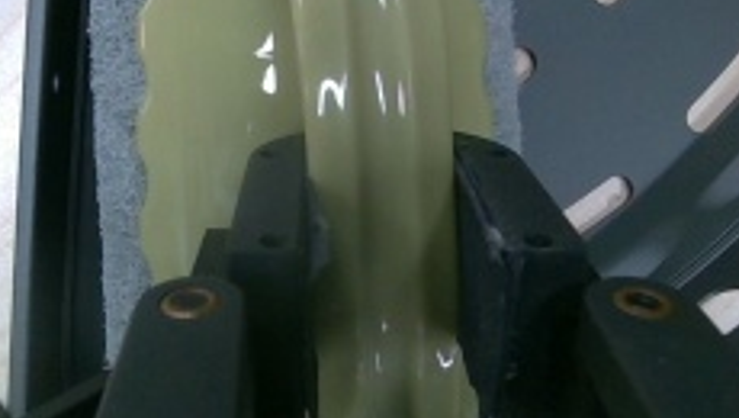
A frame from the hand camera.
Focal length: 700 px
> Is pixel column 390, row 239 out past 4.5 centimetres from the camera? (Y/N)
Y
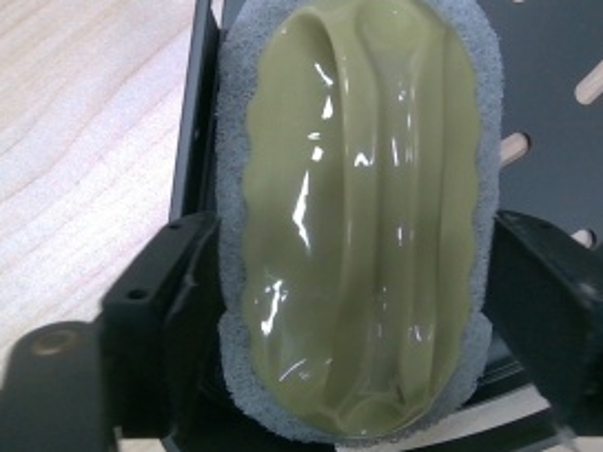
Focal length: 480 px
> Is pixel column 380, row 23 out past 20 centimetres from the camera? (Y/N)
N
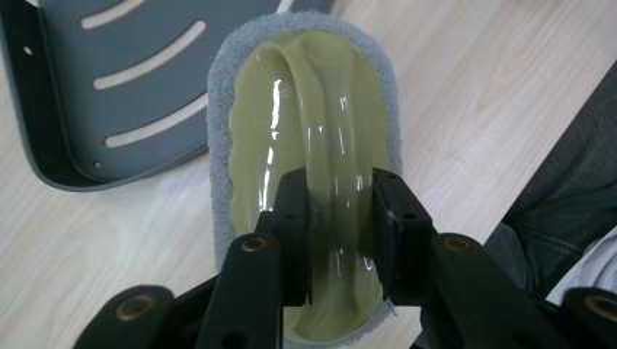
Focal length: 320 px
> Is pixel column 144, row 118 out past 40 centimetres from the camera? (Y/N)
N
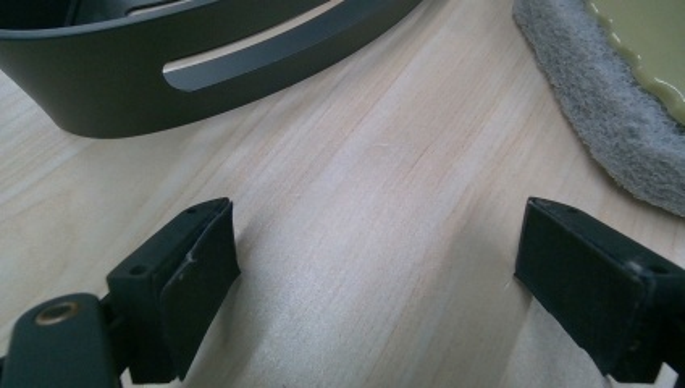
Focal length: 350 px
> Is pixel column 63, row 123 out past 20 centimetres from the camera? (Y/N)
N
